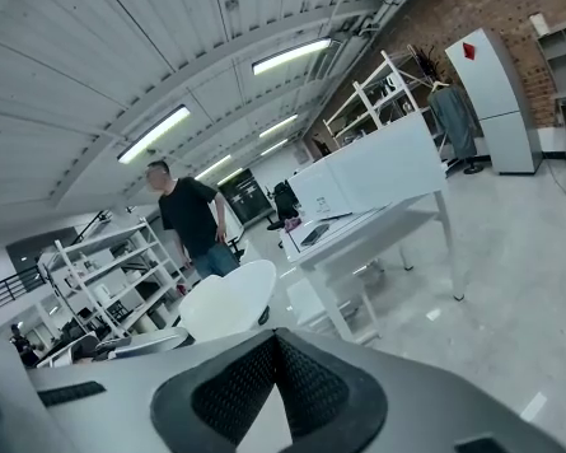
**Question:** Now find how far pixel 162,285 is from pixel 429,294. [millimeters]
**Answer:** 4477 mm

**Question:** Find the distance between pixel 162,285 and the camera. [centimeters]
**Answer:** 360.7 cm

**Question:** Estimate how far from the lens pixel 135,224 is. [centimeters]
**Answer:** 338.4 cm

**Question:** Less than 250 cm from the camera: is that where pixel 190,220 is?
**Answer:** yes

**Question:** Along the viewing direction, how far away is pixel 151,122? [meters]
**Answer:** 2.373 m

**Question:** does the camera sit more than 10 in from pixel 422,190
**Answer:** yes

